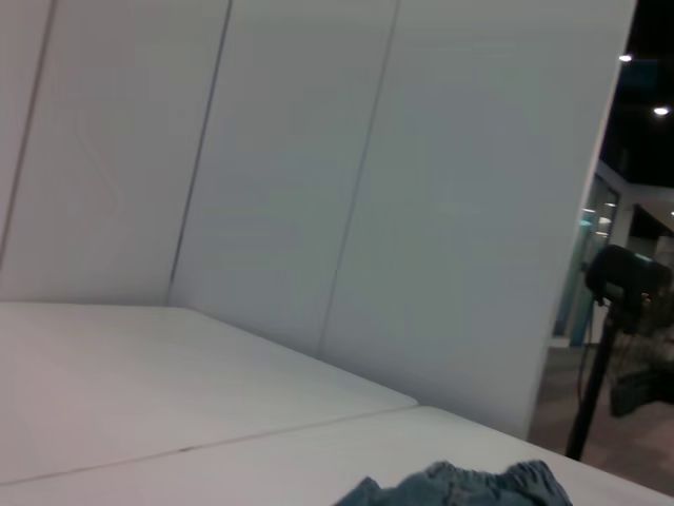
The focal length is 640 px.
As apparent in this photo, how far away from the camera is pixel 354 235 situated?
1147 millimetres

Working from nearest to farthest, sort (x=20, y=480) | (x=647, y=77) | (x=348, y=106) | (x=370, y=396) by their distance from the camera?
(x=20, y=480)
(x=370, y=396)
(x=348, y=106)
(x=647, y=77)

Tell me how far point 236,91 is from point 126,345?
609mm

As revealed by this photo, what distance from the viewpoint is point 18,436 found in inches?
22.27

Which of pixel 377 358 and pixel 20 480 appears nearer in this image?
pixel 20 480

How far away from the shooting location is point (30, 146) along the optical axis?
1.026 metres

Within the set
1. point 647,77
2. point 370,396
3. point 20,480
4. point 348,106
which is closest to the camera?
point 20,480

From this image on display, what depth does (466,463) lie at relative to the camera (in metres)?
0.748

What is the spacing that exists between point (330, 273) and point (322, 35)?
45.4 centimetres

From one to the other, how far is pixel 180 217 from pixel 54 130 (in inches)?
13.13

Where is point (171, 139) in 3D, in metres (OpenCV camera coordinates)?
(-0.307, -0.226, 1.245)

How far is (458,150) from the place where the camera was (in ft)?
3.439

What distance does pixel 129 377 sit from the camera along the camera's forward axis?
31.58 inches

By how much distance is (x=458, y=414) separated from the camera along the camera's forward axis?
3.295 feet

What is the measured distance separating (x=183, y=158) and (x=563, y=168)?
28.31 inches

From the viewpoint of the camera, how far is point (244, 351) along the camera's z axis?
107.6 cm

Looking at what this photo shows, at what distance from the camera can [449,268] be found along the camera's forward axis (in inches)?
40.72

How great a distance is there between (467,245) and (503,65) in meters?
0.288

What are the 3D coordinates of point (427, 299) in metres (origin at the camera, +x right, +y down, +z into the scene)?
(0.159, 0.071, 1.053)

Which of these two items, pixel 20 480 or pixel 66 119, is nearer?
pixel 20 480

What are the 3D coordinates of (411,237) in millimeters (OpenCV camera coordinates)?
(137, -32, 1080)

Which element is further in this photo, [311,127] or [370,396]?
[311,127]

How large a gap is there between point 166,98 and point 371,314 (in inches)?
21.93
